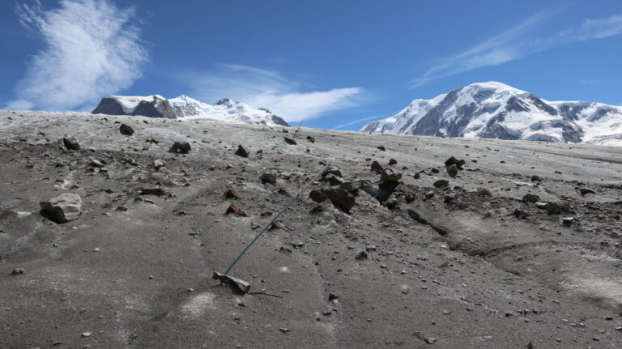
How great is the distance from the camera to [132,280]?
15.0ft

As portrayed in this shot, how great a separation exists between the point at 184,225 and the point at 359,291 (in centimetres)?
343

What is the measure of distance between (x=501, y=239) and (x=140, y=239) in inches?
249

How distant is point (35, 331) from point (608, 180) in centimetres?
1515

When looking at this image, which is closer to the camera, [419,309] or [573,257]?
[419,309]

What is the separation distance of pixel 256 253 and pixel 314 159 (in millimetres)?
6449

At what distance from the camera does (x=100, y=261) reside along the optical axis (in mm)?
4906

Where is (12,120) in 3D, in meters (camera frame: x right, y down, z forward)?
(-10.08, -1.83, 12.11)

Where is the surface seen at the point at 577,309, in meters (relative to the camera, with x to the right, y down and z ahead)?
(3.42, 1.74, 4.61)

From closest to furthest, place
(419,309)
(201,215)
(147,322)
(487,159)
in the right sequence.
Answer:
(147,322) → (419,309) → (201,215) → (487,159)

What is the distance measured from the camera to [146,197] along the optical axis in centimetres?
729

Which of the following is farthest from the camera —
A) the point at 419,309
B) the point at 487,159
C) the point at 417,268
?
the point at 487,159

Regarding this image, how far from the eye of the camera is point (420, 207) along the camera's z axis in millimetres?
8180

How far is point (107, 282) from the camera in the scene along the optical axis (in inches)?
175

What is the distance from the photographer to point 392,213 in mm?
8000

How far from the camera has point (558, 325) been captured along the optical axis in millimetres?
4266

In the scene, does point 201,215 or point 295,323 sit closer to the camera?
point 295,323

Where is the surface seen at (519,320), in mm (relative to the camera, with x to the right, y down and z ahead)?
(2560, 1789, 4402)

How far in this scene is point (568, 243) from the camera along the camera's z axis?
6.30 m

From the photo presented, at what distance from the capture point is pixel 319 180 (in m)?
9.42

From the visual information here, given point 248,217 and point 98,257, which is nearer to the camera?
point 98,257

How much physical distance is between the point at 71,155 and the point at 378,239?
8030 mm

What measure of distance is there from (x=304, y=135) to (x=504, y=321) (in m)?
13.5
